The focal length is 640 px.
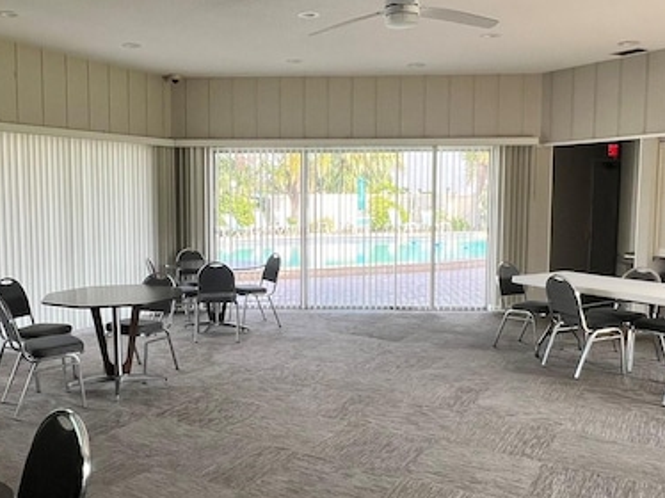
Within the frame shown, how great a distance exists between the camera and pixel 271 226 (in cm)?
880

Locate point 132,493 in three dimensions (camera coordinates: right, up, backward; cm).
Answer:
(-108, -132, -338)

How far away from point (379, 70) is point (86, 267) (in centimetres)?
439

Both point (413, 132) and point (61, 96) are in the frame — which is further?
point (413, 132)

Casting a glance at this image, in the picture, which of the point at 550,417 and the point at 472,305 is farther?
the point at 472,305

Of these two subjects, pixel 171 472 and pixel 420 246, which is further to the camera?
pixel 420 246

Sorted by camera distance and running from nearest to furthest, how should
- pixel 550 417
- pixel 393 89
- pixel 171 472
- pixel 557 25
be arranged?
pixel 171 472 < pixel 550 417 < pixel 557 25 < pixel 393 89

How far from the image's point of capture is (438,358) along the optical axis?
629 centimetres

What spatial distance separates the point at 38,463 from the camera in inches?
80.1

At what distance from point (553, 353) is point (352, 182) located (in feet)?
11.6

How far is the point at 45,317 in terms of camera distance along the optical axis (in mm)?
6949

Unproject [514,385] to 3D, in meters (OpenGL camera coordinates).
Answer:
(1.51, -1.14, -5.46)

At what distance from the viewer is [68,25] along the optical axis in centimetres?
574

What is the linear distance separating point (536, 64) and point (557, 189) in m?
1.94

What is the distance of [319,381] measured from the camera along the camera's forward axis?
5482mm

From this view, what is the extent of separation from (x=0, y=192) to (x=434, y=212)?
5.37 meters

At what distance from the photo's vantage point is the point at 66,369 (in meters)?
5.65

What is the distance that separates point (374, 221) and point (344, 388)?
389cm

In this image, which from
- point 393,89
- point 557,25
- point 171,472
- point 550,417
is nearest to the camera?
point 171,472

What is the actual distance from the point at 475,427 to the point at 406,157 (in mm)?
4975

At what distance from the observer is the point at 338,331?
7.45m

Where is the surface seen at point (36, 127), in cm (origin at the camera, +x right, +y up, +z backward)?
(-315, 130, -662)

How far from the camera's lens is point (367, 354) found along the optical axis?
6.41m
